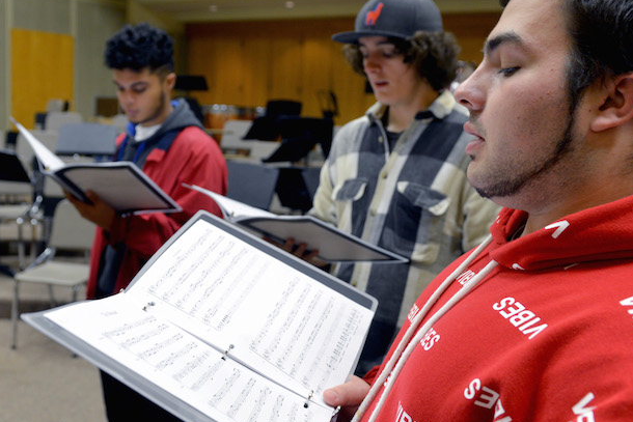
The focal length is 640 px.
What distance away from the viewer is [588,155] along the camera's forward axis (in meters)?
0.64

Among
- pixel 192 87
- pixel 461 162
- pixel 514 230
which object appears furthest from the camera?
pixel 192 87

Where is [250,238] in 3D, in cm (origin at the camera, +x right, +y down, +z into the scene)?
(-10, 4, 101)

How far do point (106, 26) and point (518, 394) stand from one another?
44.6ft

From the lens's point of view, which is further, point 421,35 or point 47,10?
point 47,10

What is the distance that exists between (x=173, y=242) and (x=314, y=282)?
0.74ft

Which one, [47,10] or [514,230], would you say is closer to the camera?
[514,230]

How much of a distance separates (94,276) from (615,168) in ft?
5.46

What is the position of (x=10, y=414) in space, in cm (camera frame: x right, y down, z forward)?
(-144, 96, 300)

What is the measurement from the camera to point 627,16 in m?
0.61

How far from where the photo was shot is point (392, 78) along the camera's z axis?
1.69 metres

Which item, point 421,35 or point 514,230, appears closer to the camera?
point 514,230

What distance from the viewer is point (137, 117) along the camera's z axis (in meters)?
1.98

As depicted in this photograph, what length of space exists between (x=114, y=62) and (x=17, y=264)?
3935mm

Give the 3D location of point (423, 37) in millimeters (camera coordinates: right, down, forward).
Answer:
(276, -446, 1677)

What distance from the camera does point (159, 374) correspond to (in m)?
0.66

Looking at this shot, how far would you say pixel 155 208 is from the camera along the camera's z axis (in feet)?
5.88

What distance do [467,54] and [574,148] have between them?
40.6 ft

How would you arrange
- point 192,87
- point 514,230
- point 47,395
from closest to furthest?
1. point 514,230
2. point 47,395
3. point 192,87

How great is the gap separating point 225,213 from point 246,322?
0.76 metres

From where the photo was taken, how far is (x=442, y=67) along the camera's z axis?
5.49ft

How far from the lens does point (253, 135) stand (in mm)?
6298

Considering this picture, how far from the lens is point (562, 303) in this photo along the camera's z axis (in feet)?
1.93
